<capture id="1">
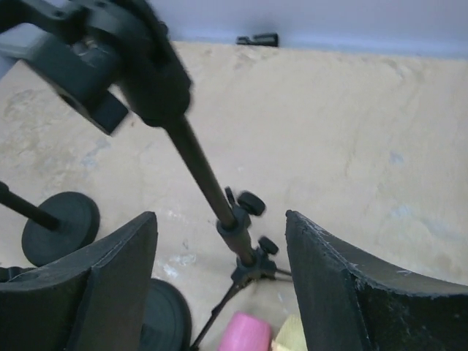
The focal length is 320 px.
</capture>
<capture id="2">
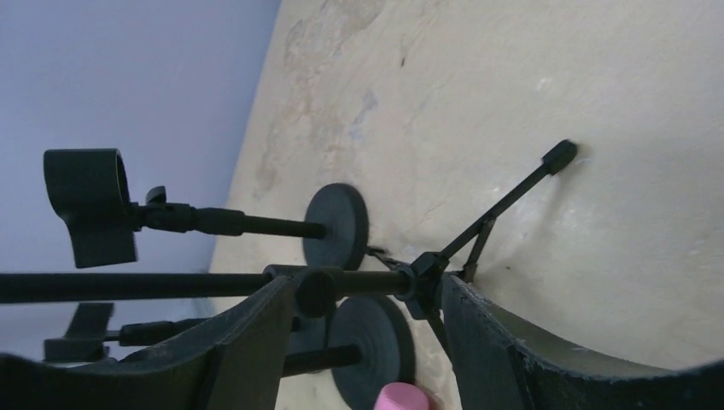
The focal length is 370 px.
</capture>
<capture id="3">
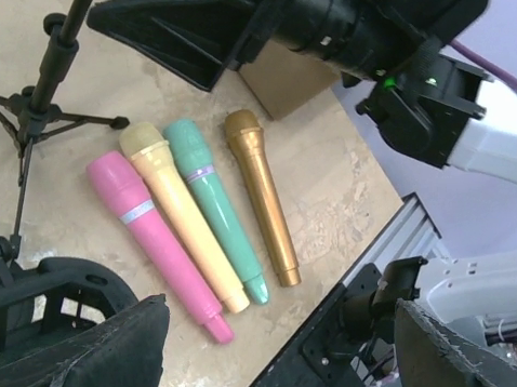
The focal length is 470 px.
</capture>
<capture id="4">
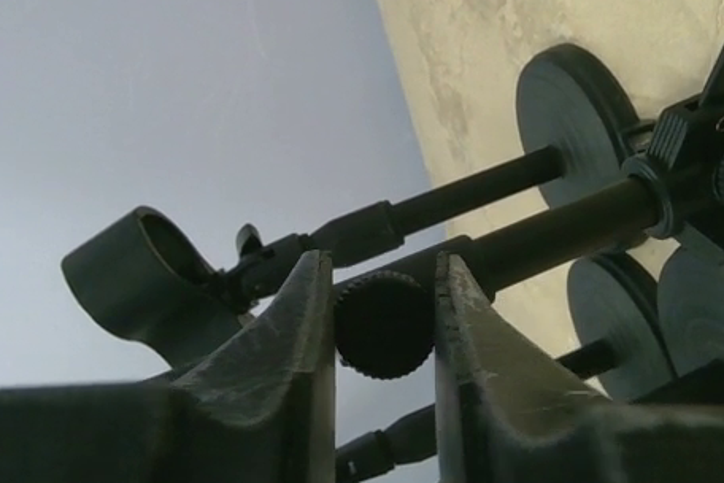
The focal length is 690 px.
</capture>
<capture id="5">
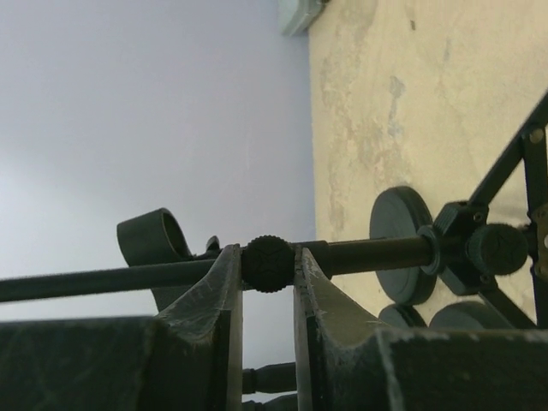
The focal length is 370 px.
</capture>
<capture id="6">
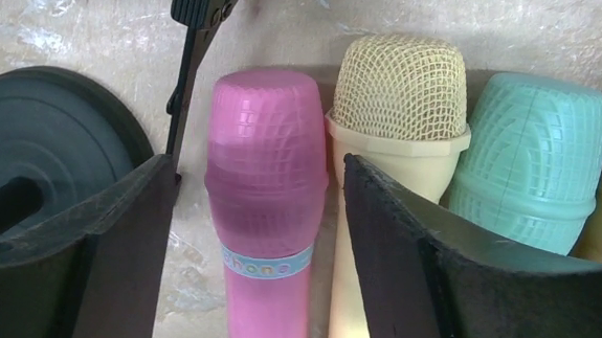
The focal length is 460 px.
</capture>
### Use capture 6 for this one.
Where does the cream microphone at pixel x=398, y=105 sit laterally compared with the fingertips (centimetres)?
right 4.6 centimetres

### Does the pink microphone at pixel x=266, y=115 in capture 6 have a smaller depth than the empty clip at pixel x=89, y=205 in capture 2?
yes

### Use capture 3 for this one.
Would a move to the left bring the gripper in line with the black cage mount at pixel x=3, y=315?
yes

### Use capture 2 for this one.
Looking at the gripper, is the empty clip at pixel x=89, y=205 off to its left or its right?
left

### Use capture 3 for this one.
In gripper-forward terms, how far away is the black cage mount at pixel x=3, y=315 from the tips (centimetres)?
3.9 centimetres

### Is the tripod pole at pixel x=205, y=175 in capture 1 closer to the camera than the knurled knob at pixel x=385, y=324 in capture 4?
no

